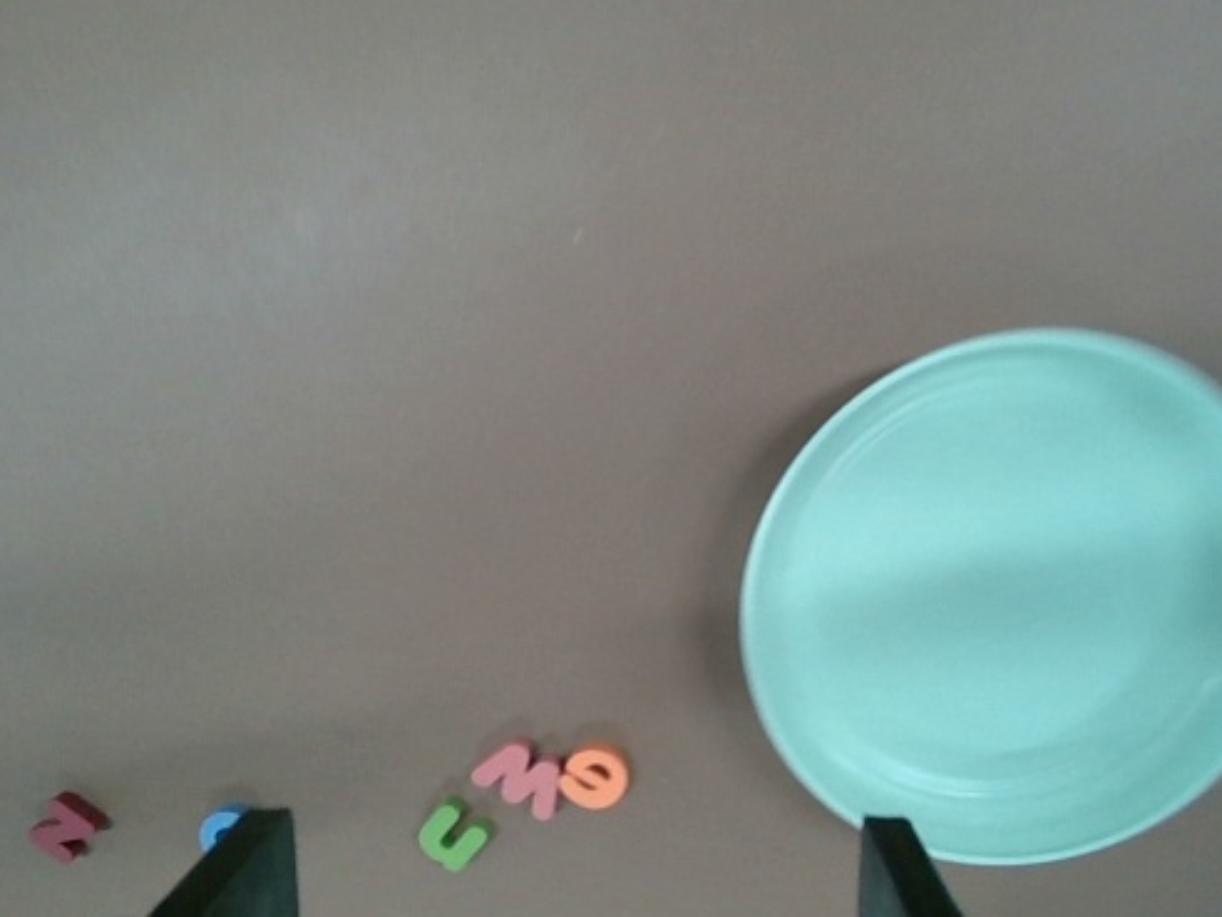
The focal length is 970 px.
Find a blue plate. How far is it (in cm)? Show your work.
Pixel: (1027, 585)
Edge pixels: (1024, 331), (1024, 861)
Span in pixels = 861 - 331 = 530 px
Real span: about 20.0 cm
Distance = focal length * real span / span in pixels = 970 * 20.0 / 530 = 36.6 cm
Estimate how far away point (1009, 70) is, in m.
0.326
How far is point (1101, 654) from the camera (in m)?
0.363
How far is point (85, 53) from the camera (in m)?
0.337
